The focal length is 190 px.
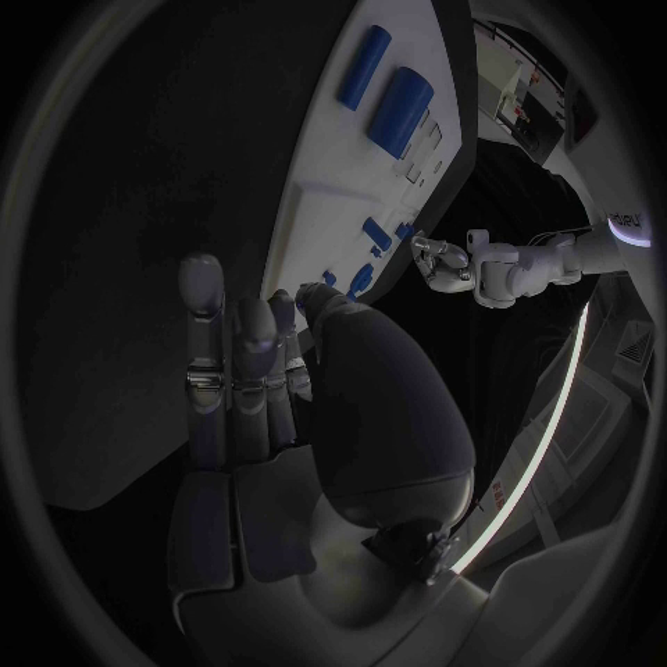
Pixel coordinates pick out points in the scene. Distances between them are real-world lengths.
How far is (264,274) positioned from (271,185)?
7.3 cm

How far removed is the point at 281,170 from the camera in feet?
0.358

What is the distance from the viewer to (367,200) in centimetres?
18.3

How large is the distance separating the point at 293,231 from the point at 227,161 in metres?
0.068

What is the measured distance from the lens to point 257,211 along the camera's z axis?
0.120m

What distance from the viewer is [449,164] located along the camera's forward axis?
0.900ft

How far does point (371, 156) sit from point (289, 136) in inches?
3.59

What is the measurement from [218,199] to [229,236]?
0.089ft

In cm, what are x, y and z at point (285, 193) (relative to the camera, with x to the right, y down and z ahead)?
(-3.1, -8.2, 12.1)

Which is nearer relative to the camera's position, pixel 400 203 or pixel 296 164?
pixel 296 164

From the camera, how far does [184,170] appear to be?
6.5 centimetres

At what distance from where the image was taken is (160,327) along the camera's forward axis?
0.112 m

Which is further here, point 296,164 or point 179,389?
point 179,389

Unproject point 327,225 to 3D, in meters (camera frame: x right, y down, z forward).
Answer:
(0.000, -0.082, 0.167)

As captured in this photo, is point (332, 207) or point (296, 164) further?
point (332, 207)

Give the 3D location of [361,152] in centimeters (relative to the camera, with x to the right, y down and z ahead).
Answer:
(3.0, -12.8, 13.5)

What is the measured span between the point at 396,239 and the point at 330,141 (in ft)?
1.044

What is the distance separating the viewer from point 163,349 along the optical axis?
12.6cm

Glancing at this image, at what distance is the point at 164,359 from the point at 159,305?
0.057 m

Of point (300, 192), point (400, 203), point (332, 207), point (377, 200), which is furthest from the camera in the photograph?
point (400, 203)

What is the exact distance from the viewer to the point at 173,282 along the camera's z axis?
0.101m

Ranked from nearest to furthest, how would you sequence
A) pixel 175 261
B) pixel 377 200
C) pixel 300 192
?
pixel 175 261, pixel 300 192, pixel 377 200

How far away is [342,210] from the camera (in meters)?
0.166
